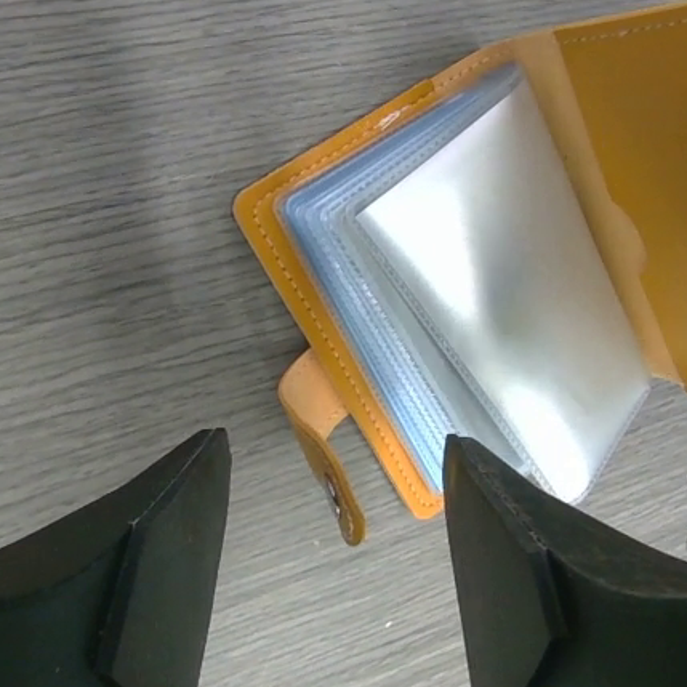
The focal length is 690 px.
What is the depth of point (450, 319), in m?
0.166
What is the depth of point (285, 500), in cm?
18.5
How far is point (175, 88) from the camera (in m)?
0.150
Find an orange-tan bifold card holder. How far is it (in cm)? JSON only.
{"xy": [564, 236], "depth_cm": 17.2}
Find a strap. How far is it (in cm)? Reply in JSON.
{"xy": [309, 401], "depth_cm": 17.6}
